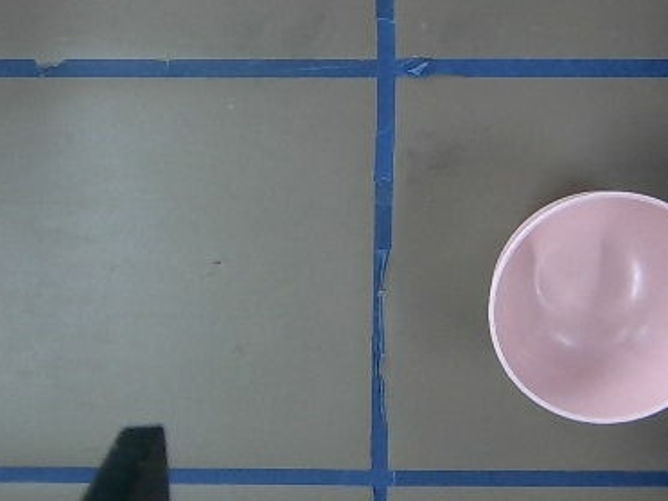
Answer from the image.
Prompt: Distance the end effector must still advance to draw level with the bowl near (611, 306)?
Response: Roughly 30.3 cm.

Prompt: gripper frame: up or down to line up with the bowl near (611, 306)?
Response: Down.

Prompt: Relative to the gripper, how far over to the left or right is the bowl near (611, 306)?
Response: Right by 12.9 cm.

